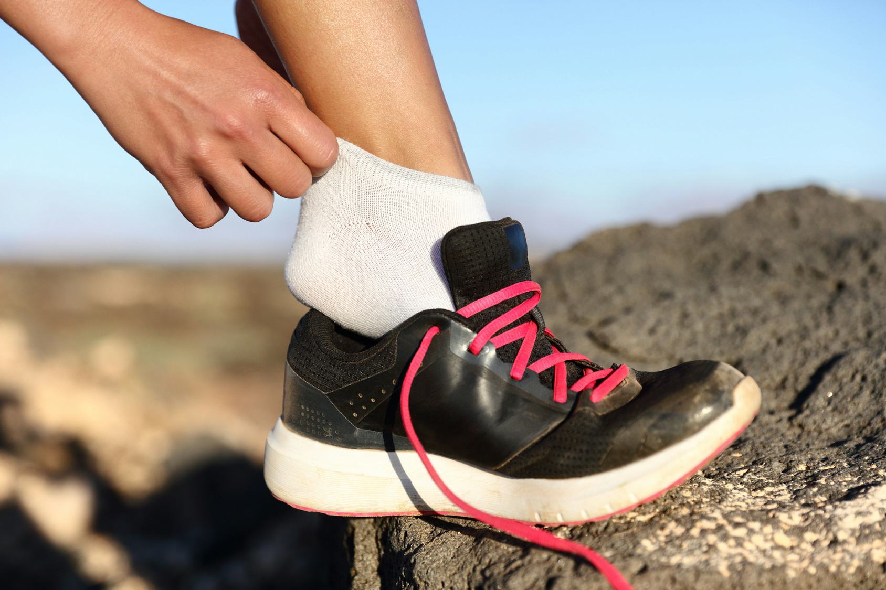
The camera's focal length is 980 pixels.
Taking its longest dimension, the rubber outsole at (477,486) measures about 25.6 centimeters.
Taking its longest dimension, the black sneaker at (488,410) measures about 24.6 centimeters.
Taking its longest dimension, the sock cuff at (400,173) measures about 8.5 centimeters.
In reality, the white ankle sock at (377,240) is 10.1 centimeters wide.
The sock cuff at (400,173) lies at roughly 55.6 centimeters from the camera.
